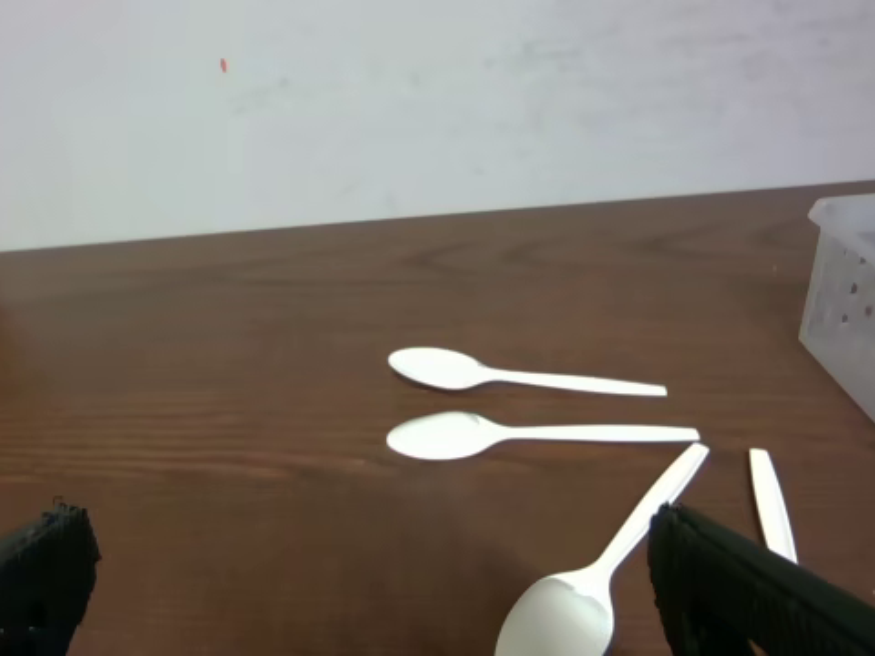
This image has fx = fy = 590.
**Question:** Tell me the gap between the fingertips and the utensil seen at (x=562, y=622). I need it in centimeters.
**Answer:** 18.8 centimeters

**Question:** Looking at the image, is the white basket seen at (x=874, y=317) situated on the gripper's left or right?
**Answer:** Right

**Question:** If you want to line up with the white spoon seen at (x=436, y=367), is it a left or a right move?
**Answer:** Right

**Question:** In gripper-forward terms, how far away is the white basket seen at (x=874, y=317) from the tips? I need it in centimeters.
**Answer:** 19.9 centimeters

**Question:** Along the approach vector, what's the offset from the TCP to the white spoon seen at (x=436, y=367)? I need it in centimeters.
**Answer:** 26.4 centimeters

